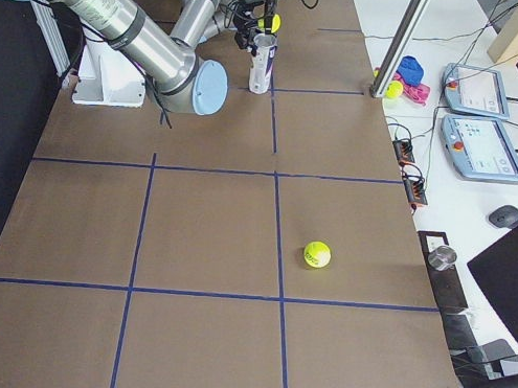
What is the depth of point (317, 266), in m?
1.030
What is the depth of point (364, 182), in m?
1.223
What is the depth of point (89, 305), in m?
1.000
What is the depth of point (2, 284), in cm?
103.0
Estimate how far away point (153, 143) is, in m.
1.315
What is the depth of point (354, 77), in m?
1.510
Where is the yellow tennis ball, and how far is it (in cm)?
(317, 253), 101.4 cm
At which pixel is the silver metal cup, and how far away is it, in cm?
(442, 257), 108.8 cm
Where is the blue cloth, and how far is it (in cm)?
(409, 68), 168.1 cm
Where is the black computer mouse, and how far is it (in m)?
(505, 215), 1.245 m
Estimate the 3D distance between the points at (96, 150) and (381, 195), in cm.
92.7
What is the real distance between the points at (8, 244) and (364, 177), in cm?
109.3
